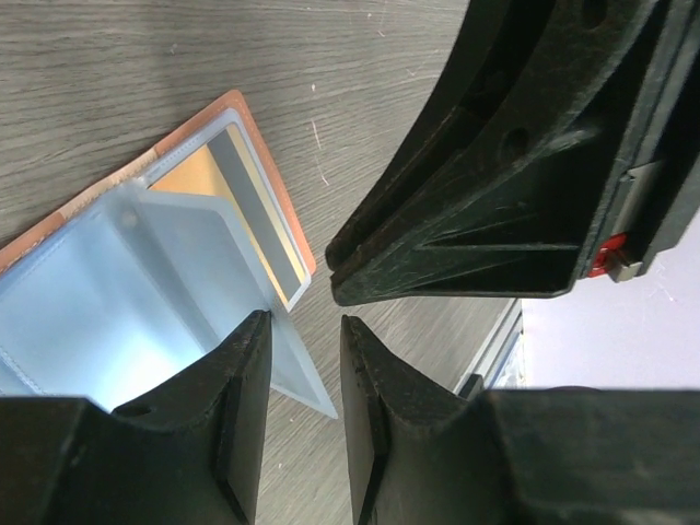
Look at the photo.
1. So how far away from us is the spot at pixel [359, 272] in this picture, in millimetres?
158 mm
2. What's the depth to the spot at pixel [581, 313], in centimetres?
65.2 cm
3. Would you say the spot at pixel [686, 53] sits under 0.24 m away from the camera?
yep
